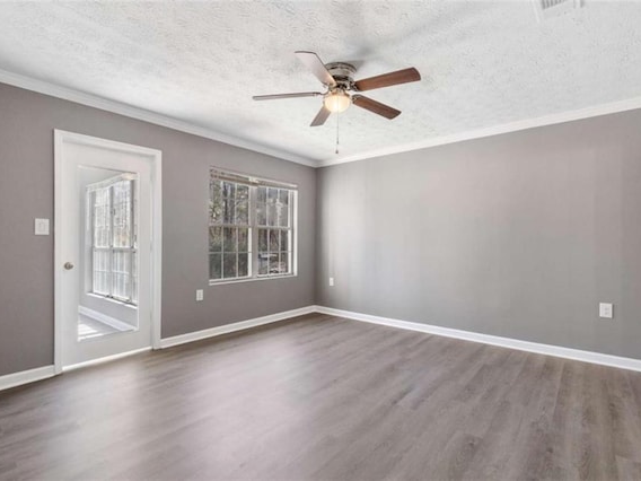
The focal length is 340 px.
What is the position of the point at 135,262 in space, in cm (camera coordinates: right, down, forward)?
(-190, 23, 353)

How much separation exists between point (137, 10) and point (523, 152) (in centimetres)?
365

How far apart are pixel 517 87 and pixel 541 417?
99.9 inches

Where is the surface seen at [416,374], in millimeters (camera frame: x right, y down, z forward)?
(856, 1181, 2952)

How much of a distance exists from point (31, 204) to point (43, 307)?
0.86m

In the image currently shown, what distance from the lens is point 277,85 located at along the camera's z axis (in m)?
2.80

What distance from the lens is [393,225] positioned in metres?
4.62

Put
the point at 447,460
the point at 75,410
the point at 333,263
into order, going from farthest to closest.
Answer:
1. the point at 333,263
2. the point at 75,410
3. the point at 447,460

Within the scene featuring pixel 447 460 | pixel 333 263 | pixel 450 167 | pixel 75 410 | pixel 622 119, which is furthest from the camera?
pixel 333 263

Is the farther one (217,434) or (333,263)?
(333,263)

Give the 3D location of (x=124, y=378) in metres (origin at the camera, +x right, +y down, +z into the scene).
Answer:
(-1.63, 1.15, 2.86)

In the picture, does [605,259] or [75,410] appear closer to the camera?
[75,410]

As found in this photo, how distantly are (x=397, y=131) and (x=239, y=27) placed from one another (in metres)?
2.32

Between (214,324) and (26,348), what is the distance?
5.75 ft

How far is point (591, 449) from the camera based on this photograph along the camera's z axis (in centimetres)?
186

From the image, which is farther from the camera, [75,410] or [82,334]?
[82,334]

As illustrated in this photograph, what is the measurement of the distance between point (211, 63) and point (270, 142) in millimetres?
2000

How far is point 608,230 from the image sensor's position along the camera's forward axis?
3112 millimetres

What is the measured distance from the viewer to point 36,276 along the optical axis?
9.41 feet

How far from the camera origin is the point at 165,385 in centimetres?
272

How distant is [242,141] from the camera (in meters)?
4.40

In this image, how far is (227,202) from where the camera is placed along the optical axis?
441 cm

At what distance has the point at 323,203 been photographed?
546 cm
